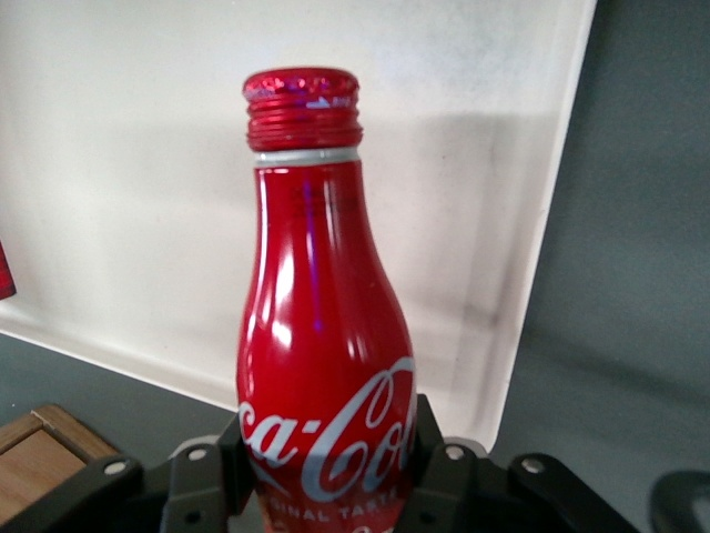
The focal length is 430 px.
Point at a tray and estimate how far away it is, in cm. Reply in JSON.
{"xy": [133, 200], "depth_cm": 22.7}
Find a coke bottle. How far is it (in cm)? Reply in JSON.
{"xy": [322, 333], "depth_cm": 9.6}
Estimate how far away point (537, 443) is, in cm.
19.4
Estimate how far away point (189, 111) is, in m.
0.199
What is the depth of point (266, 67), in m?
0.180
